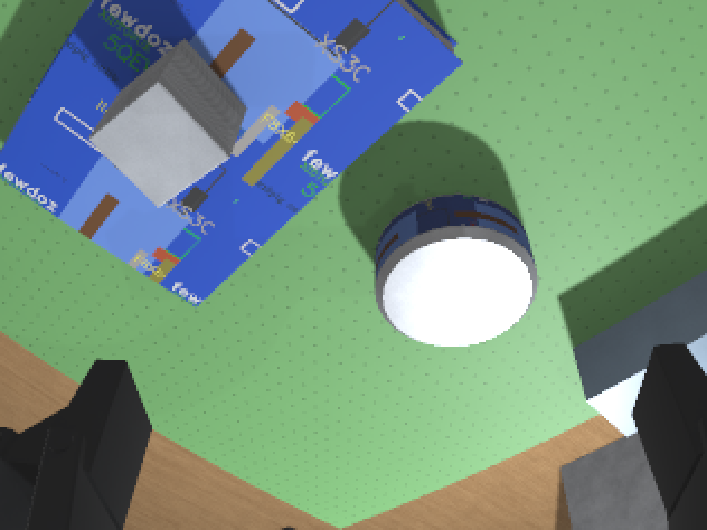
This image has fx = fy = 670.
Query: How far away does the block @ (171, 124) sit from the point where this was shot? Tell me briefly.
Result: I'd say 24.7 cm.
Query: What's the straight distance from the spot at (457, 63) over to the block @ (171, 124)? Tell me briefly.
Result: Approximately 12.0 cm.
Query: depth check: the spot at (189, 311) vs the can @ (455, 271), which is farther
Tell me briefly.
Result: The spot at (189, 311) is more distant.
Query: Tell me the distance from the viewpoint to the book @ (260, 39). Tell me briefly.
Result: Roughly 26.6 cm.
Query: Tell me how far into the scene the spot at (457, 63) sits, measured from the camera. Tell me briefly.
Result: I'd say 27.1 cm.
